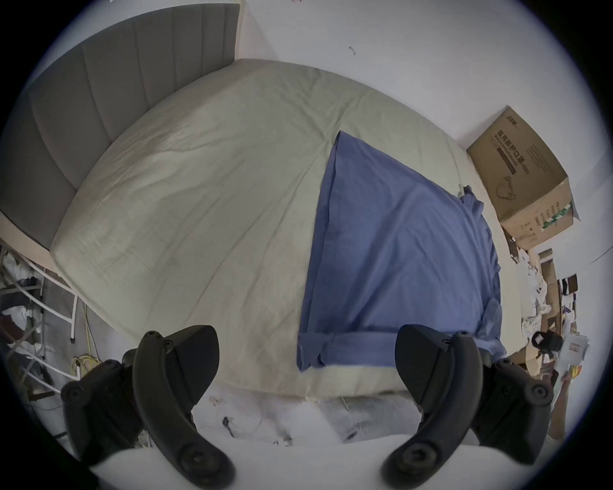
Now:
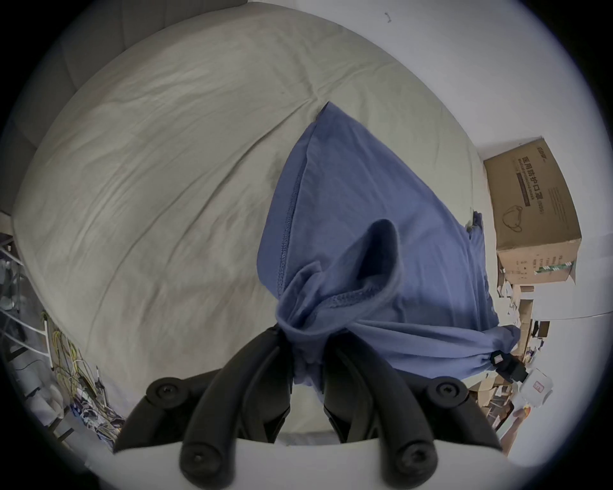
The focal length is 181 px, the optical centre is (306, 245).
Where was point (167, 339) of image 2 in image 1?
[267, 314]
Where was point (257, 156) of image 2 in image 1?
[306, 185]
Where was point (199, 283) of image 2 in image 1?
[289, 266]
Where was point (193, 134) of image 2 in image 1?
[257, 174]
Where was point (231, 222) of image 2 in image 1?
[302, 225]
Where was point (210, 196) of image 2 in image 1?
[284, 211]
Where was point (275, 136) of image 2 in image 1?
[312, 171]
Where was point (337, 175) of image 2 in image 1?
[357, 189]
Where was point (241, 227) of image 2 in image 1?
[310, 228]
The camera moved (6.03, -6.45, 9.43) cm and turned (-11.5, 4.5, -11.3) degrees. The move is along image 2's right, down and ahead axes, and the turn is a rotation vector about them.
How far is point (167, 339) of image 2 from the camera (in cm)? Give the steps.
Same point in image 1: (267, 314)
Lens distortion: too large to triangulate
Estimated depth: about 13.2 cm
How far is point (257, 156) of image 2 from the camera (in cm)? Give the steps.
Same point in image 1: (306, 185)
Lens distortion: too large to triangulate
Estimated depth: about 18.8 cm
